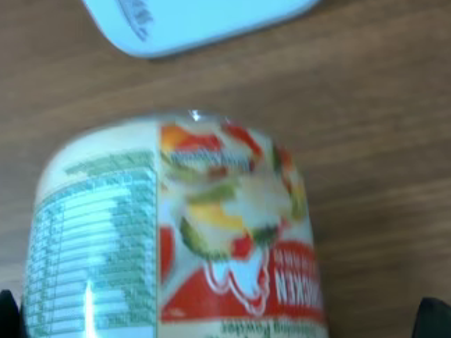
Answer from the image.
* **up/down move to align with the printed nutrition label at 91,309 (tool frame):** up by 1.7 centimetres
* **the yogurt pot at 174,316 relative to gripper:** left by 0.6 centimetres, up by 1.8 centimetres and back by 1.8 centimetres
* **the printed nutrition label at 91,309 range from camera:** 7.4 centimetres
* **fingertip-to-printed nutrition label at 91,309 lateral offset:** left by 2.0 centimetres
